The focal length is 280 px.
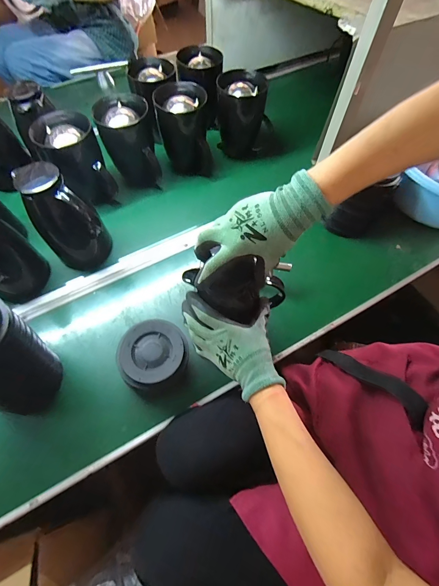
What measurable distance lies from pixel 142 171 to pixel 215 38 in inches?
20.79

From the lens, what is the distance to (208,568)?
0.405m

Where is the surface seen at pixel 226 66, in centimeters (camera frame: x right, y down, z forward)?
(2.6, -78.5, 97.6)

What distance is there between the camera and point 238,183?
0.815 meters

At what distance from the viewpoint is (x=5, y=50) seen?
967 millimetres

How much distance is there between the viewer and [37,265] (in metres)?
0.627

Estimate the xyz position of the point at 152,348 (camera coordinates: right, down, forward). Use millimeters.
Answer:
(-118, 98, 495)

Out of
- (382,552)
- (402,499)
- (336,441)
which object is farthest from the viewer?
(336,441)

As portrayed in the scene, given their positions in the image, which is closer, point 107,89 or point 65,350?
point 65,350

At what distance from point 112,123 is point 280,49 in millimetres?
755

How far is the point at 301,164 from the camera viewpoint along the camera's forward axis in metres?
0.822

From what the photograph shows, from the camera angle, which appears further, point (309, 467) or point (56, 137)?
point (56, 137)

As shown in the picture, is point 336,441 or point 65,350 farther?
point 65,350

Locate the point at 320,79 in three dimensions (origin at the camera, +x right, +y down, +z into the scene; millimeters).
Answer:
(411, -865, 1137)

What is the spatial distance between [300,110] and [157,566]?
1.452 metres

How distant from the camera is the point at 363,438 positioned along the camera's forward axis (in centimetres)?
39.8

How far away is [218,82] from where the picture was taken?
0.730m

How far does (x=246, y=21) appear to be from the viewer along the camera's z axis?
867mm

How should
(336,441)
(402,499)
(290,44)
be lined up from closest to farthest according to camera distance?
(402,499), (336,441), (290,44)

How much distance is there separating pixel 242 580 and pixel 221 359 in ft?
1.000

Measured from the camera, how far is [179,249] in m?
0.687

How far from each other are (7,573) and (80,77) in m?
1.392

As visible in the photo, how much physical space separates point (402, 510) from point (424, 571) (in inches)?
2.08
